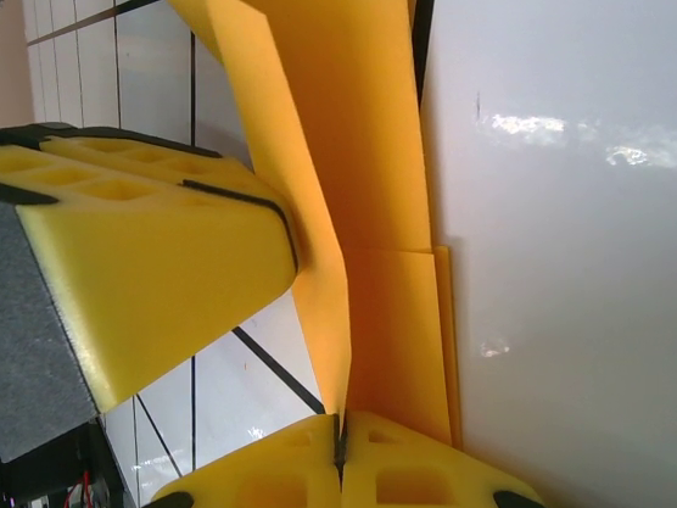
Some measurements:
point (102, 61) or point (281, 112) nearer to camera point (281, 112)
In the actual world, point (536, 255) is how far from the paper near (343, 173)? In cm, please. 3.7
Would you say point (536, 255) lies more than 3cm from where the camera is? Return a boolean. true
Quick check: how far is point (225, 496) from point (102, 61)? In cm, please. 25.4
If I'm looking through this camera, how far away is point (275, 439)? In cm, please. 7.8
